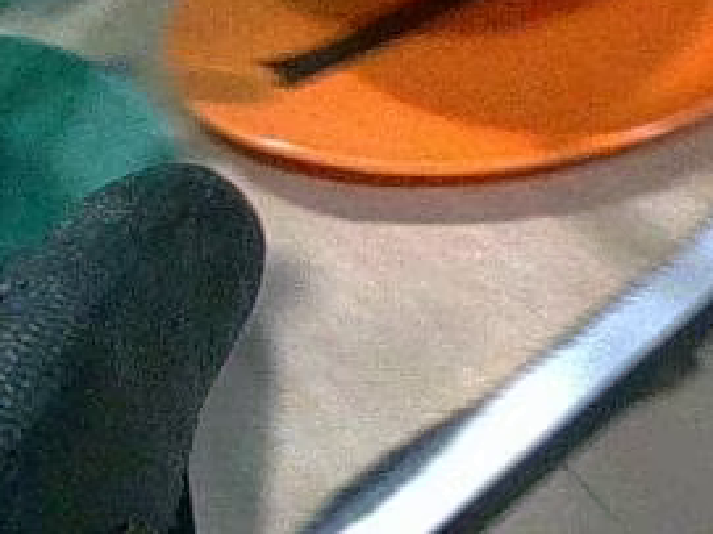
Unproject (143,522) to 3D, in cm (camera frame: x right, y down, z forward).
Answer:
(-1.5, 1.8, 8.0)

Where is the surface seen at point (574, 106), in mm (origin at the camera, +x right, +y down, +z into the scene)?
(54, -40, 261)

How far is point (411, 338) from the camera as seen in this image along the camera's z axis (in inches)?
9.59

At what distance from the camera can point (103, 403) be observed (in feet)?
0.245

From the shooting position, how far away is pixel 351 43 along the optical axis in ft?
0.964

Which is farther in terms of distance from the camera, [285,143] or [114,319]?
[285,143]

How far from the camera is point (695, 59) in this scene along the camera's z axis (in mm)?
257

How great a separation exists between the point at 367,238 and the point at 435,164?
2.4cm

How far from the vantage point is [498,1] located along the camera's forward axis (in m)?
0.288

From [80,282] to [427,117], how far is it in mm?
201

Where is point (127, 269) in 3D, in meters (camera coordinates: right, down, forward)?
(-0.016, 0.000, 0.080)

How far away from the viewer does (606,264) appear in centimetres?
24.1

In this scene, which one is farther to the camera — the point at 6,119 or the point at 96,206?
the point at 6,119

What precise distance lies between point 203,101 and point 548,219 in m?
0.100

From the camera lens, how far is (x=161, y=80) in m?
0.309

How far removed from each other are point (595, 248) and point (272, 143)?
0.087 metres

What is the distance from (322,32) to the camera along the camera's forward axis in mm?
299

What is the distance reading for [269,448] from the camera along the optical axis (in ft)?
0.782

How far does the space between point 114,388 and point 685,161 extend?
7.85 inches

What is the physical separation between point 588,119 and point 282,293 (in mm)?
84

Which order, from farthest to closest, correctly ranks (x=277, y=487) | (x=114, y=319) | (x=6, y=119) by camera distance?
(x=6, y=119) > (x=277, y=487) > (x=114, y=319)

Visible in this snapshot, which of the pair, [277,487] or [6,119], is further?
[6,119]

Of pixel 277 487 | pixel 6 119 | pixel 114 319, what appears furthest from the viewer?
pixel 6 119
